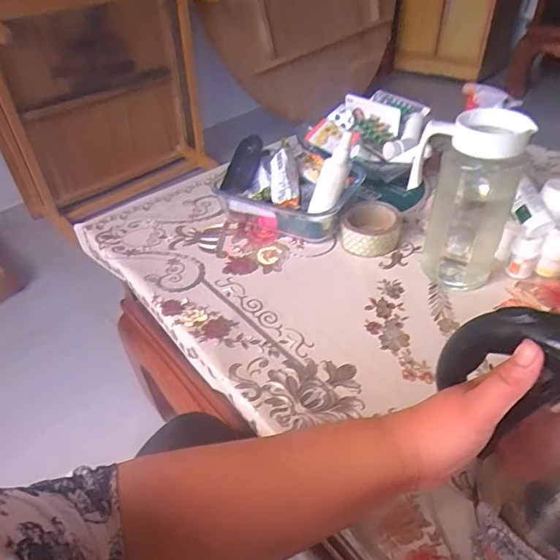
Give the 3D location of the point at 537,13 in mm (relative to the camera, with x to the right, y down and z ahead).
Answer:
(1251, -1293, 2111)

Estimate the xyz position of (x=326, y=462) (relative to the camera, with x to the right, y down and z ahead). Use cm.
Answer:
(3.1, 12.2, 29.2)

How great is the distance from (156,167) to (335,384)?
1598 mm

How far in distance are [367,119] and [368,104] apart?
5.0 cm

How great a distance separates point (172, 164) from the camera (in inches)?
73.95

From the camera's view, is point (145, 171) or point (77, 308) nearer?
point (77, 308)

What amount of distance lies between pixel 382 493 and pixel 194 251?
0.456 metres

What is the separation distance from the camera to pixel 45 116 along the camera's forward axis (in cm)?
140.2

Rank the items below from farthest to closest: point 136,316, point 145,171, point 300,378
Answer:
point 145,171 → point 136,316 → point 300,378

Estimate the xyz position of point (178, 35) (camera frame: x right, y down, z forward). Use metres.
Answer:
(-0.386, -0.933, 1.659)

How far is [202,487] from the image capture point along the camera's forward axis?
28.9 cm

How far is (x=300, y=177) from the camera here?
2.126 feet

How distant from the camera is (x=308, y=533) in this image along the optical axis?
11.48 inches

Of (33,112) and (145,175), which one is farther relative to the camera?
(145,175)

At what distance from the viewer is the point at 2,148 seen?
5.083ft

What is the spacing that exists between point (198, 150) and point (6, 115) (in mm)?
744

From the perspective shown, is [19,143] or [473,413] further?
[19,143]

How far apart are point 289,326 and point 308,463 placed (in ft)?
0.803

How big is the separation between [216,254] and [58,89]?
1.168 meters

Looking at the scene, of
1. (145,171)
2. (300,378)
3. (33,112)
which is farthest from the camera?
(145,171)

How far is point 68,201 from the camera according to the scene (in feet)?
5.245

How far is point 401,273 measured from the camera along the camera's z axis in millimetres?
593

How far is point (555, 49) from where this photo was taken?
231.1 cm
